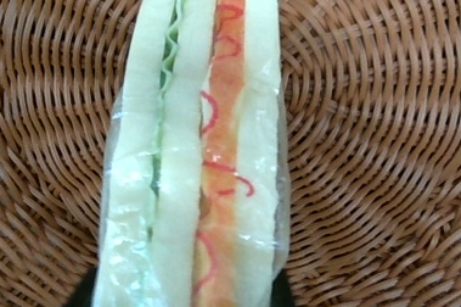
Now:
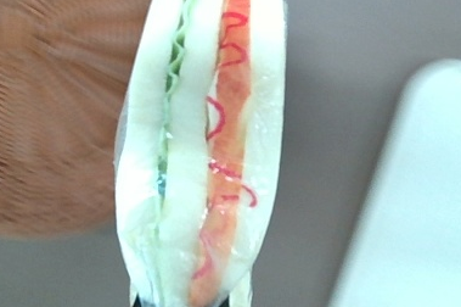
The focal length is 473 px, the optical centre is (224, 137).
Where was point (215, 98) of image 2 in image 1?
moved
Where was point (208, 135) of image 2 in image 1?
moved
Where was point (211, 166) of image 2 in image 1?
moved
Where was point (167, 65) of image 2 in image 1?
moved
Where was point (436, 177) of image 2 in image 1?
out of view
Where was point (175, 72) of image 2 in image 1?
moved
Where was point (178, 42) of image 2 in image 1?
moved
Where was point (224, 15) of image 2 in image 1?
moved
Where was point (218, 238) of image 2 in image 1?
moved
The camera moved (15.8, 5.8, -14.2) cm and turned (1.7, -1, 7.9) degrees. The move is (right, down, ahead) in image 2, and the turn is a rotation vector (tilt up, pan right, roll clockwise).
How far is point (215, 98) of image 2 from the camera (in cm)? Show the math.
Same point in image 1: it moved, so can't triangulate
Estimated depth ≈ 13.2 cm
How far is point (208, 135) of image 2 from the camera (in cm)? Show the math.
Same point in image 1: it moved, so can't triangulate
Estimated depth ≈ 13.0 cm
